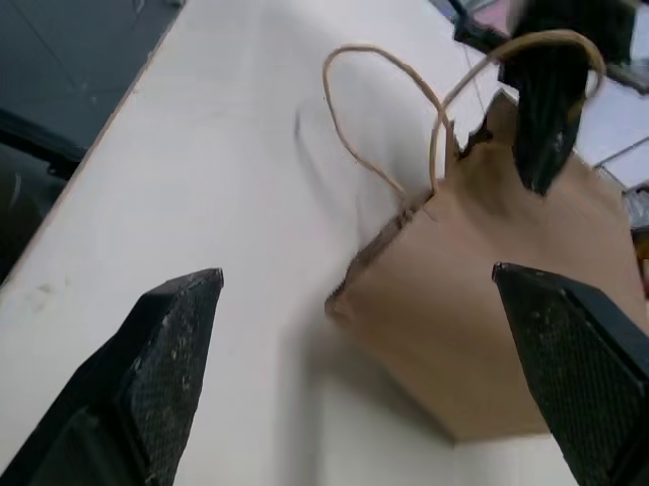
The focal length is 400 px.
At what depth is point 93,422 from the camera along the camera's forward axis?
0.179 feet

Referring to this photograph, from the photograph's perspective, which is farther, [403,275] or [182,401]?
[403,275]

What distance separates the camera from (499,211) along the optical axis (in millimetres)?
181

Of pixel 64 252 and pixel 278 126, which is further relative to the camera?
pixel 278 126

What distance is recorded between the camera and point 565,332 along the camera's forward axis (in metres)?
0.074

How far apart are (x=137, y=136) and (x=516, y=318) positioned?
6.90 inches

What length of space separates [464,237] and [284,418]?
0.104 meters

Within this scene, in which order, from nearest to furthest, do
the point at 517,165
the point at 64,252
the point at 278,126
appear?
the point at 64,252 < the point at 517,165 < the point at 278,126

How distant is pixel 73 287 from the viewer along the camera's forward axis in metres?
0.140

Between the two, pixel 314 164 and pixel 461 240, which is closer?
pixel 461 240

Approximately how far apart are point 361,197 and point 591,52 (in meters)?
0.142

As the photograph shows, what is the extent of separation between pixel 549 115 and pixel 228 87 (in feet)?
0.573

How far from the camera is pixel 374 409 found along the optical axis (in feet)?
0.616

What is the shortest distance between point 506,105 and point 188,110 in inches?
6.52

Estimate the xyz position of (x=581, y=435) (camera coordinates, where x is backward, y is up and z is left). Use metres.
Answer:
(-0.070, -0.034, -0.047)

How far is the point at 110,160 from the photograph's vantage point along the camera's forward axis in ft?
0.567

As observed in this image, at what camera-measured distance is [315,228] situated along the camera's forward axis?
0.228m

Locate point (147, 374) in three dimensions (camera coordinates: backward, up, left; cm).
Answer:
(-6.2, -2.1, 2.7)

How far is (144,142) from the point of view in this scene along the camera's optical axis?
187 millimetres

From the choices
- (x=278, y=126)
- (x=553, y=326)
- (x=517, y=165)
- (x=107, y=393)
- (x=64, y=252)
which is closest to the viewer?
(x=107, y=393)

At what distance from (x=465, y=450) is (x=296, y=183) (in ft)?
0.559

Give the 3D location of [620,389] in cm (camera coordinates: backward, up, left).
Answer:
(-6.1, -2.3, -4.7)

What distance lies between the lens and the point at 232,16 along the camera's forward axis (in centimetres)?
27.8
